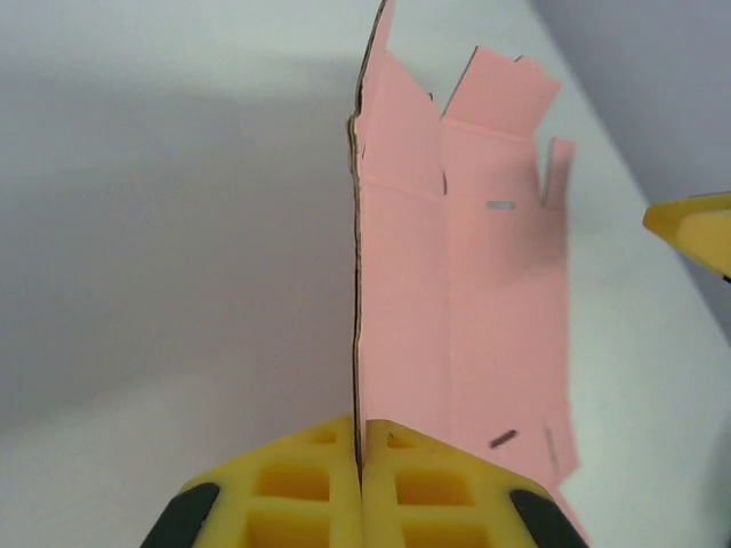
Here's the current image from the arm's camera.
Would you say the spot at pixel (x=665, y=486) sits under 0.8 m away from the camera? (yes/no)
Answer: yes
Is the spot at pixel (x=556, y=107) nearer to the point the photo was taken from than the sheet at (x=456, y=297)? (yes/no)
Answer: no
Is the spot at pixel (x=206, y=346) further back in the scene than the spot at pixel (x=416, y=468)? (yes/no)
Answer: yes
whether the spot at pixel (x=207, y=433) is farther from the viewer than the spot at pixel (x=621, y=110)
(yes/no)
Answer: no
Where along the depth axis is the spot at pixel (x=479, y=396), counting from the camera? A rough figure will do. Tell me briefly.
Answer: Maybe 0.30 m.
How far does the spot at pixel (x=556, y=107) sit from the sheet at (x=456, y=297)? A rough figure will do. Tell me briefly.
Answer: Close to 0.35 m.
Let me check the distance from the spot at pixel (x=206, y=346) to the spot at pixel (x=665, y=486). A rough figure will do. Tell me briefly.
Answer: Looks like 0.39 m.
